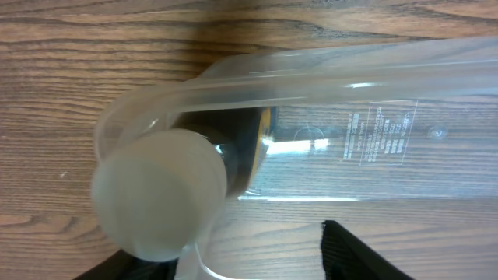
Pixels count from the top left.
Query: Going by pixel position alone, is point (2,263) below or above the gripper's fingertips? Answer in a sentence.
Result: Point (2,263) appears below the gripper's fingertips in the image.
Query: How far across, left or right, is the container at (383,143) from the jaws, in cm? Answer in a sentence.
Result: The side-to-side move that centers the gripper on the container at (383,143) is 9.3 cm right.
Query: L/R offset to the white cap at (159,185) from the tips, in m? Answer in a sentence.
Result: The side offset from the fingertips to the white cap at (159,185) works out to 0.021 m left.
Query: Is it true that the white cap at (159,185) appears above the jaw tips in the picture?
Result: Yes.
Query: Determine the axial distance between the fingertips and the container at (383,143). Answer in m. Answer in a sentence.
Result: Along the gripper's pointing direction, the container at (383,143) lies ahead of the fingertips by 0.085 m.
